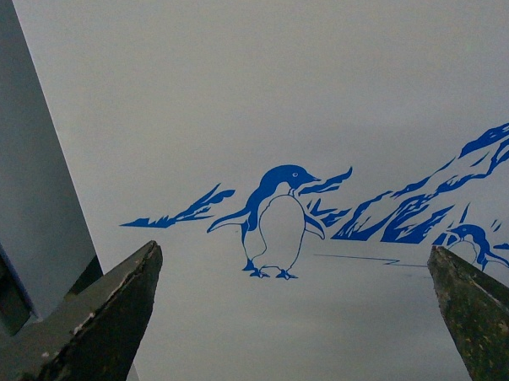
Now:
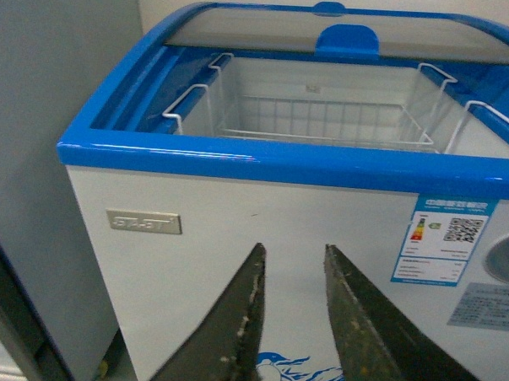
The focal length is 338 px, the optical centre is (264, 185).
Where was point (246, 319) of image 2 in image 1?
on the gripper
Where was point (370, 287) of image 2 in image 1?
on the gripper
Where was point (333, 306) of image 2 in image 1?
on the gripper
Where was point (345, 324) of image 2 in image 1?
on the gripper
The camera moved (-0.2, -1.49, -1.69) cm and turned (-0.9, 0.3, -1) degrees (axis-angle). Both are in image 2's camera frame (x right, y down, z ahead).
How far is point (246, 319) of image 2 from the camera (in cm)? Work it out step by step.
Match in image 1: it moves with the camera, so can't triangulate
Depth ~ 6.7 cm
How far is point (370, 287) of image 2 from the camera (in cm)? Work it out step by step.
Match in image 1: it moves with the camera, so can't triangulate
Depth ~ 7.9 cm
